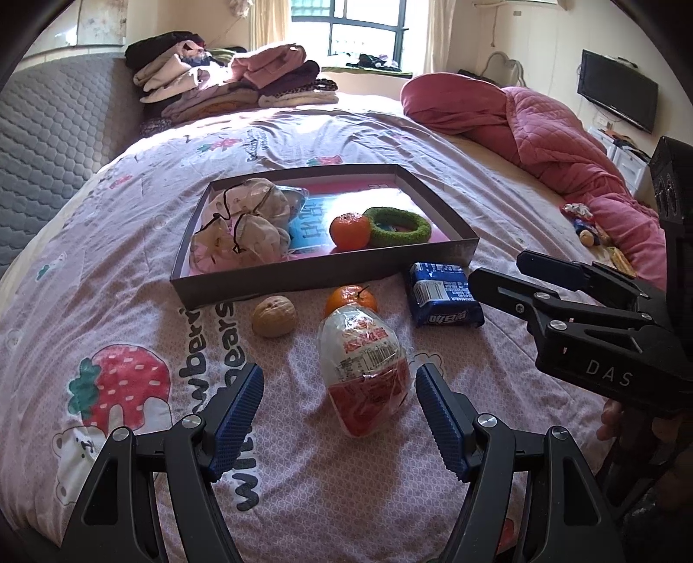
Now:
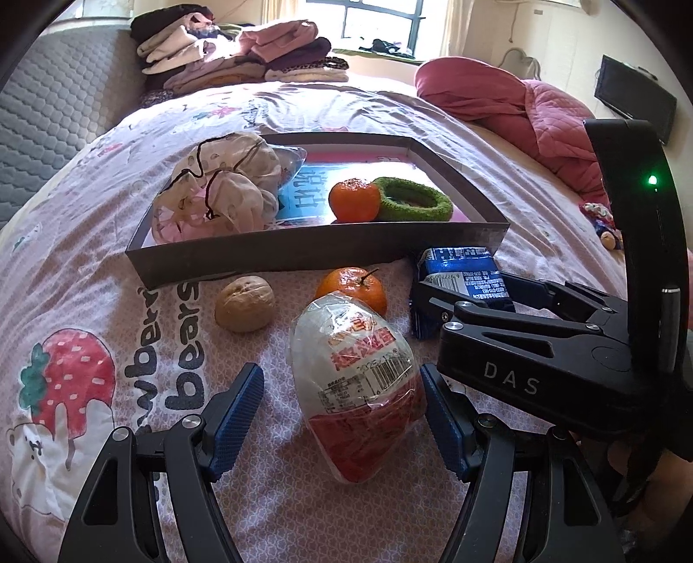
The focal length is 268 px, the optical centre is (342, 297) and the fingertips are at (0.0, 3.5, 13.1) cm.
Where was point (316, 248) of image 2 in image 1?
[323, 272]
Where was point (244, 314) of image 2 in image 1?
[275, 324]
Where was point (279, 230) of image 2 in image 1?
[295, 260]
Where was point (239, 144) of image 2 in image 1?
[256, 190]
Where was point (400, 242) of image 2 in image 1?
[389, 262]
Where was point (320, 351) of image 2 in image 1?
[337, 341]
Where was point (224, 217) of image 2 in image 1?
[250, 251]
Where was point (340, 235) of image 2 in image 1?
[340, 261]
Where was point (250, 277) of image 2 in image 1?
[276, 296]
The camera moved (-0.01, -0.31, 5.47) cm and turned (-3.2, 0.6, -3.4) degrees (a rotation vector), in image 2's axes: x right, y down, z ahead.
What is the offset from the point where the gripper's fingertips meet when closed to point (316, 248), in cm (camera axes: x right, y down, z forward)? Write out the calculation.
Same point in image 1: (323, 272)
Lens distortion: small
Corrected for the turn = (323, 272) rotated by (3.2, -0.6, 3.4) degrees = (322, 256)
Shift in y = 256 - 248 = 8 px, too small to triangulate
Depth ≈ 16.9 cm
Right of the camera = (x - centre x) × depth / focal length = (316 - 342) × 16.9 / 268 = -1.6 cm
Down from the camera = (y - centre y) × depth / focal length = (248 - 297) × 16.9 / 268 = -3.1 cm
From the fingertips = (right, down, depth) - fingertips = (-1.6, -3.1, 16.9) - (0.0, 3.5, 13.1) = (-1.6, -6.6, 3.8) cm
Would the fingertips close on that exact spot? no
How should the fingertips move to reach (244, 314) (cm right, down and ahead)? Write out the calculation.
Same point in image 1: (275, 324)
Lens distortion: too large to triangulate
Depth ≈ 12.9 cm
Right of the camera ≈ -4.9 cm
Down from the camera ≈ 0.9 cm
From the fingertips = (right, down, depth) - fingertips = (-4.9, 0.9, 12.9) - (0.0, 3.5, 13.1) = (-4.9, -2.6, -0.2) cm
Would the fingertips close on that exact spot? no
